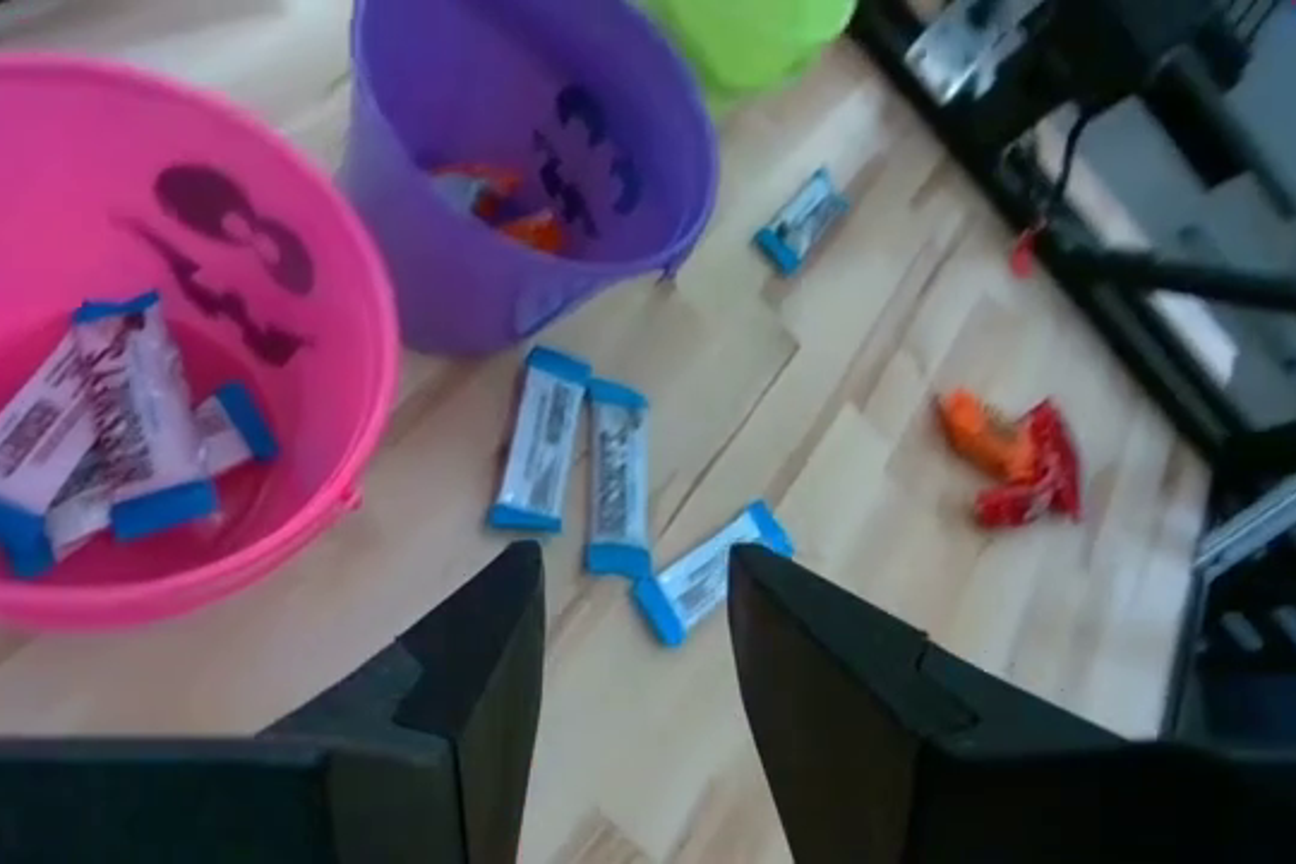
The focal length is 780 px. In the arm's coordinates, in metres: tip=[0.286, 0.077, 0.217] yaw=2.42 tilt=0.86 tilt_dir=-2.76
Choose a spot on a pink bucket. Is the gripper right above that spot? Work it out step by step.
Pink bucket: at (25, 183)
Spot straight below the gripper: (326, 690)
Offset right in the image ≈ -0.118 m
Offset up in the image ≈ 0.132 m
Image right, in the arm's axes = (cos(yaw), sin(yaw)) = (cos(2.42), sin(2.42)) = (-0.751, 0.661)
Image up, in the arm's axes = (-sin(yaw), cos(yaw)) = (-0.661, -0.751)
Move = offset right × image right + offset up × image up = -0.118 × (-0.751, 0.661) + 0.132 × (-0.661, -0.751) = (0.001, -0.177) m
Goal = tip + move = (0.286, 0.077) + (0.001, -0.177) = (0.287, -0.100) m
Length of the move = √(0.001² + (-0.177)²) = 0.177 m
Lined up (within 0.02 m)? 0.177 ≥ 0.02, so no
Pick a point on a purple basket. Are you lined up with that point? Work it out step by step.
Purple basket: at (538, 87)
Spot straight below the gripper: (326, 690)
Offset right in the image ≈ 0.051 m
Offset up in the image ≈ 0.259 m
Image right, in the arm's axes = (cos(yaw), sin(yaw)) = (cos(2.42), sin(2.42)) = (-0.751, 0.661)
Image up, in the arm's axes = (-sin(yaw), cos(yaw)) = (-0.661, -0.751)
Move = offset right × image right + offset up × image up = 0.051 × (-0.751, 0.661) + 0.259 × (-0.661, -0.751) = (-0.210, -0.161) m
Goal = tip + move = (0.286, 0.077) + (-0.210, -0.161) = (0.076, -0.084) m
Length of the move = √((-0.210)² + (-0.161)²) = 0.265 m
Lined up (within 0.02 m)? 0.265 ≥ 0.02, so no
